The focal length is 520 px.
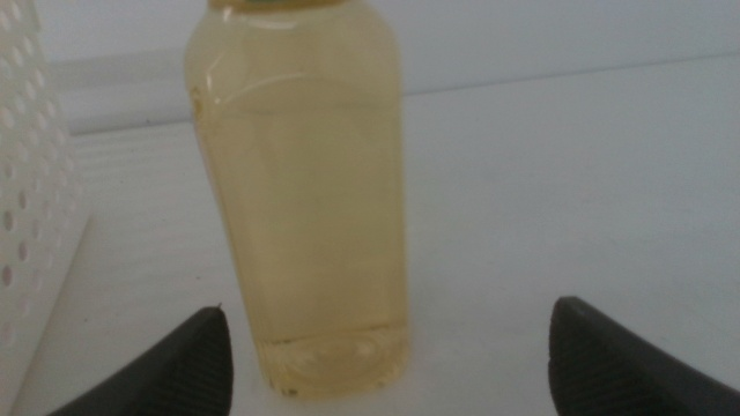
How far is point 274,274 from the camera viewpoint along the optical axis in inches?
9.20

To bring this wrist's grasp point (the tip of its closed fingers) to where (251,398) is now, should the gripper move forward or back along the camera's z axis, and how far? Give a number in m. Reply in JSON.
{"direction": "forward", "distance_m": 0.087}

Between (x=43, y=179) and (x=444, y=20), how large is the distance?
289mm

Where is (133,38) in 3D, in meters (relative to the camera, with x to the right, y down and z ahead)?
(-0.165, -0.119, 0.368)

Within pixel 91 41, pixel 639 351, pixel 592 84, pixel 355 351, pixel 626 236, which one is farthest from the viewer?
pixel 592 84

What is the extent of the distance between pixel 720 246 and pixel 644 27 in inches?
9.58

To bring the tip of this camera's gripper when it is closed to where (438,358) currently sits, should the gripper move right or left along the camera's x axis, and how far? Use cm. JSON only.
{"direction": "right", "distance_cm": 2.4}

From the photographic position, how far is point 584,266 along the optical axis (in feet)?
0.830

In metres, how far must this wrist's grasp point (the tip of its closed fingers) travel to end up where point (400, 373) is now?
0.096

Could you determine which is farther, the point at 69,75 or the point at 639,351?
the point at 69,75

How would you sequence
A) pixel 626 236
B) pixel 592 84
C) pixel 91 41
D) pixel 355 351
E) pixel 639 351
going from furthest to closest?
1. pixel 592 84
2. pixel 91 41
3. pixel 626 236
4. pixel 355 351
5. pixel 639 351

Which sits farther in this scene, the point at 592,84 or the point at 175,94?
the point at 592,84

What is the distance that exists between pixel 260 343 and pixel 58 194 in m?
0.129

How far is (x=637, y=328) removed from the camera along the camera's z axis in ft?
0.721

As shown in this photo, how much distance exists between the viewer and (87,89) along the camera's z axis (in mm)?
382

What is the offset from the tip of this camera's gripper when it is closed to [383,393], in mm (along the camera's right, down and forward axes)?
(1, 40, 83)

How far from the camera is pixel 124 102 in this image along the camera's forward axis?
393 millimetres

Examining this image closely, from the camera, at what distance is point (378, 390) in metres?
0.204

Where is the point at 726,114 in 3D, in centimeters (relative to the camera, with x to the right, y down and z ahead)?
(26.6, -7.0, 39.1)

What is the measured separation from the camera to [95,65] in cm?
37.3

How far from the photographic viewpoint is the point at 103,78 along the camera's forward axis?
0.379 m

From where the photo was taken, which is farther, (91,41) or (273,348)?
(91,41)

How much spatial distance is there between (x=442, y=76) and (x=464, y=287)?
0.230 metres

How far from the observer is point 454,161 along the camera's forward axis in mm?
343

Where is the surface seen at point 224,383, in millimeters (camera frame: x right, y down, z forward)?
(-32, 38, 116)

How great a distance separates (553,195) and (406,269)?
0.353 ft

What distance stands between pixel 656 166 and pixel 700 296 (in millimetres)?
118
